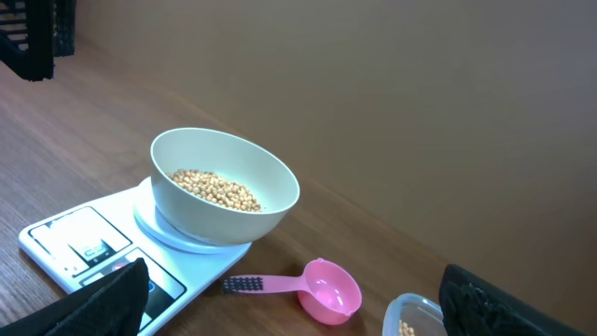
Vertically, in the gripper's view, how far is the scoop from the jaws' center line?
8.3 inches down
Determine whether the scale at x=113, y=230 is within 19 inches of the end-effector fingertips.
Yep
From the tips of the fingers, how far is it to the bowl at x=206, y=149?
13.0 inches
Relative to my fingertips, how far to the side is the scoop?
1.9 inches right
Tell me the along-axis distance from the gripper's tips to the scoop.
7.5 inches
